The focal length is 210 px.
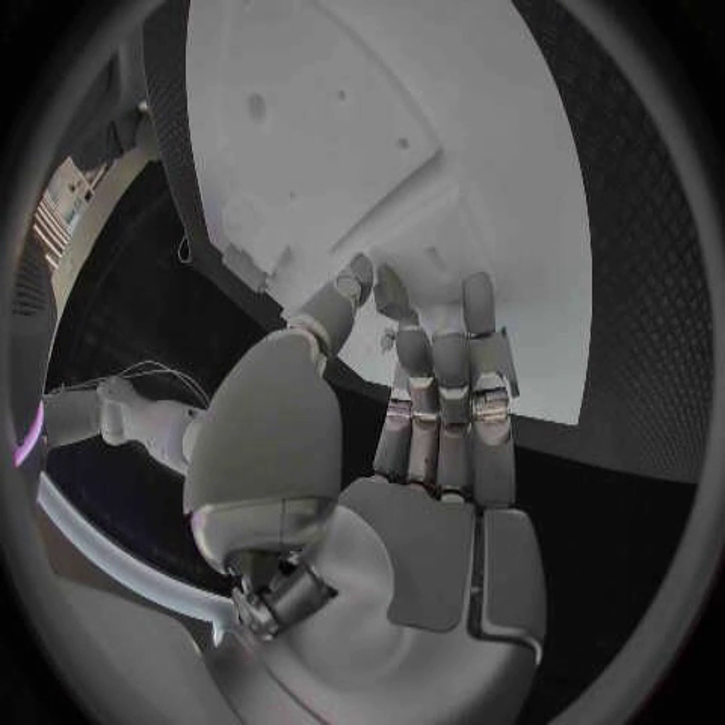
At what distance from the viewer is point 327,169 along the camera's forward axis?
0.091 m

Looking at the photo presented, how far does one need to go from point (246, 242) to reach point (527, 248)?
0.812 feet

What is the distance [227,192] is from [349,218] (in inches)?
5.56

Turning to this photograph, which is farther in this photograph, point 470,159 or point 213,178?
point 213,178

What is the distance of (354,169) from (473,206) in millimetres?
60

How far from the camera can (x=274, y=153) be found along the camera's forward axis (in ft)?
0.307

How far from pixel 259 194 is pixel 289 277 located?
0.108 metres

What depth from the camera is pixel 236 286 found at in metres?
0.449

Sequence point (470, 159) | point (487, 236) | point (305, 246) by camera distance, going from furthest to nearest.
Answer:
1. point (305, 246)
2. point (487, 236)
3. point (470, 159)

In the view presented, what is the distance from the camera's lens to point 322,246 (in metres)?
0.152

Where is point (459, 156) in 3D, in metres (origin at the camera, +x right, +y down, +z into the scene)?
(0.040, -0.070, 0.064)

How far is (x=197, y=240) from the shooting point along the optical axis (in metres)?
0.313

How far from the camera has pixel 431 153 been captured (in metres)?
0.063

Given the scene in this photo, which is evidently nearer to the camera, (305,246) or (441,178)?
(441,178)

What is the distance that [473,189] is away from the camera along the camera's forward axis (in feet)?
0.236

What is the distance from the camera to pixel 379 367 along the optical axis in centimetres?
32.6

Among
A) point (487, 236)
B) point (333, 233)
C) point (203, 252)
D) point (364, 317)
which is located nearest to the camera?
point (487, 236)

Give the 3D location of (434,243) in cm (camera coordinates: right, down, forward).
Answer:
(3.7, -5.1, 9.9)

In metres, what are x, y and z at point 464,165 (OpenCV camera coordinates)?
(0.043, -0.068, 0.066)

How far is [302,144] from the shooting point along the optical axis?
0.083m

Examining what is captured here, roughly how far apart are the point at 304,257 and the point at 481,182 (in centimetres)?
15.9

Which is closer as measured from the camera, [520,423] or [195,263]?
[520,423]

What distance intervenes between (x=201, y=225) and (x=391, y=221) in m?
0.351
